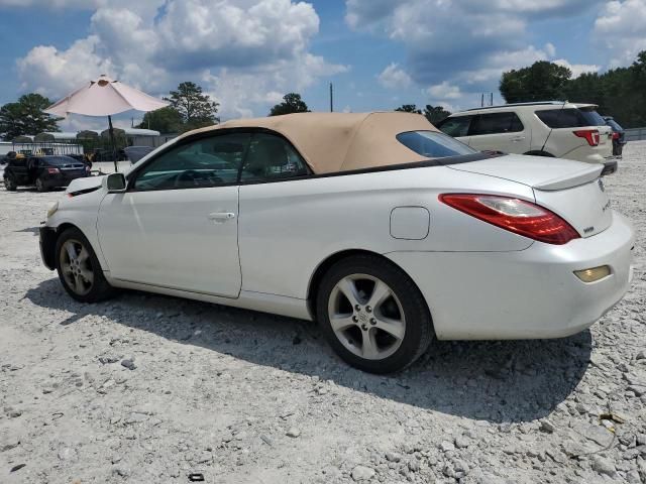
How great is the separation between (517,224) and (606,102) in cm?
5897

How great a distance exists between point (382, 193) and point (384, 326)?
2.47 feet

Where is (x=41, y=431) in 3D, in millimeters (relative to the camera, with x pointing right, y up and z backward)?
(-1486, -1000, -2779)

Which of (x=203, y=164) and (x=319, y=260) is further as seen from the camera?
(x=203, y=164)

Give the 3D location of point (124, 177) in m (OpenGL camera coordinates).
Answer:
(-1.63, 0.53, -4.32)

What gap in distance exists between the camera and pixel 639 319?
3.67 m

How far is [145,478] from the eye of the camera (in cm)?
235

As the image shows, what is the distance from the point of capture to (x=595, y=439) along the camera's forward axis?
8.01ft

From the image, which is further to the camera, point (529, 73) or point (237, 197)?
point (529, 73)

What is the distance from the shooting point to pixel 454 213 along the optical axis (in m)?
2.67

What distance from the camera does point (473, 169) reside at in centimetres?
292

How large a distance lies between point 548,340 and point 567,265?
1.16m

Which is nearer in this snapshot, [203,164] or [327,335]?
[327,335]

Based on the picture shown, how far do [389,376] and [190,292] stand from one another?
1664 millimetres

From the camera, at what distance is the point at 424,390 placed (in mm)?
2947

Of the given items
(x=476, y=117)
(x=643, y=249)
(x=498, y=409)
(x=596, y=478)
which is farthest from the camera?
(x=476, y=117)

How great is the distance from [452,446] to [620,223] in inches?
68.2

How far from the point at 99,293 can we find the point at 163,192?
1305mm

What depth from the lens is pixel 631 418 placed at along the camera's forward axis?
8.42 feet

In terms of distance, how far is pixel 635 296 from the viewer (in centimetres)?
409

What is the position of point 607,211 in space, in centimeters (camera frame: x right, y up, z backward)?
(167, 18, -309)

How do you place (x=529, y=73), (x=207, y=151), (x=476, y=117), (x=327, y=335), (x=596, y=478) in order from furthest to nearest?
1. (x=529, y=73)
2. (x=476, y=117)
3. (x=207, y=151)
4. (x=327, y=335)
5. (x=596, y=478)

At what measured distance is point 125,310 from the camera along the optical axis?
4.57 meters
